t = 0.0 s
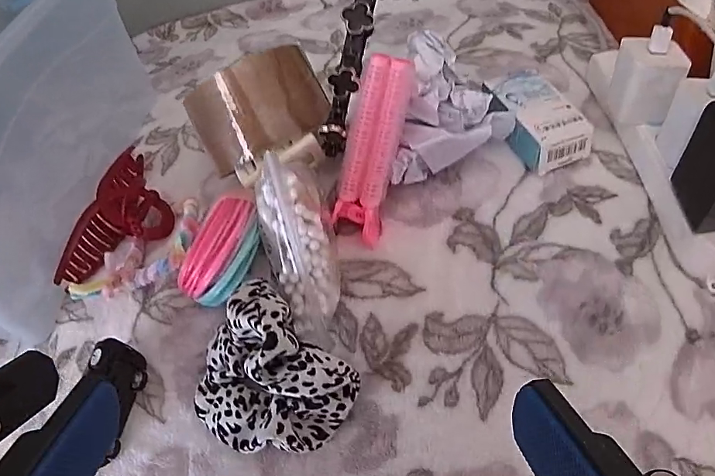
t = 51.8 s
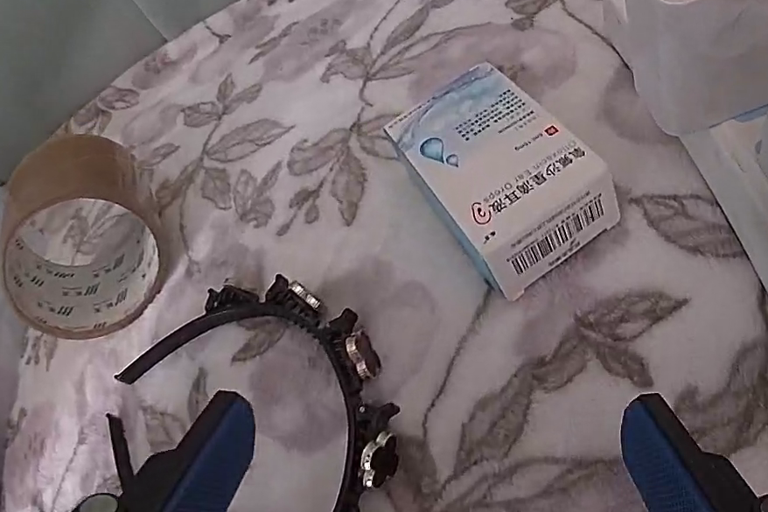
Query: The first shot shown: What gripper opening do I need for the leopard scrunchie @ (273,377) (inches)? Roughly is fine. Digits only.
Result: 3
